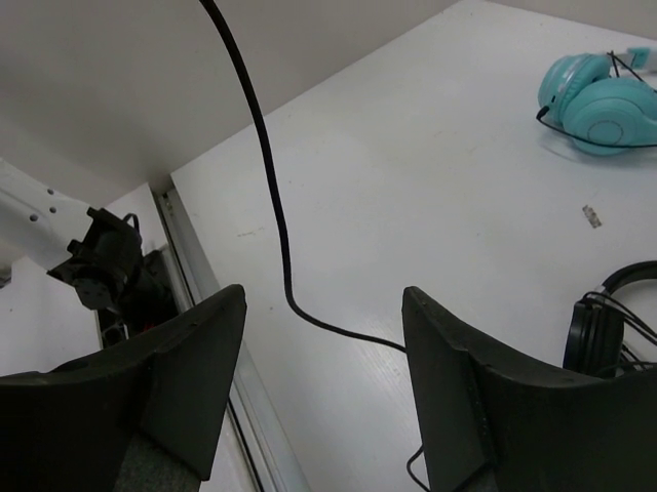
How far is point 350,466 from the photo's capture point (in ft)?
1.123

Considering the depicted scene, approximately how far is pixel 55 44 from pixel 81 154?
6.42 inches

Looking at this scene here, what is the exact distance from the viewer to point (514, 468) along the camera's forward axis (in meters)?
0.060

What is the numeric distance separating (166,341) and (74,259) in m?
0.383

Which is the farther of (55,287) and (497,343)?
(55,287)

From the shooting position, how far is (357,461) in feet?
1.126

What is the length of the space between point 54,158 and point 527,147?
69.0 cm

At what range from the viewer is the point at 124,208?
68.8 centimetres

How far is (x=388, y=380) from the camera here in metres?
0.378

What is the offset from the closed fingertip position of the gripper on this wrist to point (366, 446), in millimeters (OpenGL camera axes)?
(31, -158, -199)

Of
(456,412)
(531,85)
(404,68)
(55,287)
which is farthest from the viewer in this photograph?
(404,68)

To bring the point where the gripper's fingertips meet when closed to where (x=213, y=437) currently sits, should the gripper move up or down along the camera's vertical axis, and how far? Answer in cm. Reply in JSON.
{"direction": "down", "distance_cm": 3.5}

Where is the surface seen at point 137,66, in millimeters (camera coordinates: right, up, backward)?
(-301, 266, -599)

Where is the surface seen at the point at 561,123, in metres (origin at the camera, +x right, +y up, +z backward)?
(0.268, 0.143, -0.478)

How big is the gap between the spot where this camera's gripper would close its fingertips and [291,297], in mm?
325

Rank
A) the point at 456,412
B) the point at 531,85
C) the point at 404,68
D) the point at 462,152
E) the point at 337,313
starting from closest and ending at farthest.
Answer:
the point at 456,412, the point at 337,313, the point at 462,152, the point at 531,85, the point at 404,68

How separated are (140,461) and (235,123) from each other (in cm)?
72.8

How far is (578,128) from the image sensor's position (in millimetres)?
446

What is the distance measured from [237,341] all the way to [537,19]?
788mm

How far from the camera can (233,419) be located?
40.2 cm

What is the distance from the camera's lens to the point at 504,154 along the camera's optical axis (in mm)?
515

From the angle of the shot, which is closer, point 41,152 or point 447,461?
point 447,461

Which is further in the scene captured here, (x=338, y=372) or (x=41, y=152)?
(x=41, y=152)

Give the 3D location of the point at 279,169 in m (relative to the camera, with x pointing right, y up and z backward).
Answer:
(-0.092, 0.117, -0.639)

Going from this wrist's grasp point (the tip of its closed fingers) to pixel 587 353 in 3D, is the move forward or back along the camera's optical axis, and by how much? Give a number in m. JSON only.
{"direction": "forward", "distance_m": 0.136}

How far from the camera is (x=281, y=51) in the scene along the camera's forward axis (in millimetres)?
698

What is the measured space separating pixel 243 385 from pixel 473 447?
1.284ft
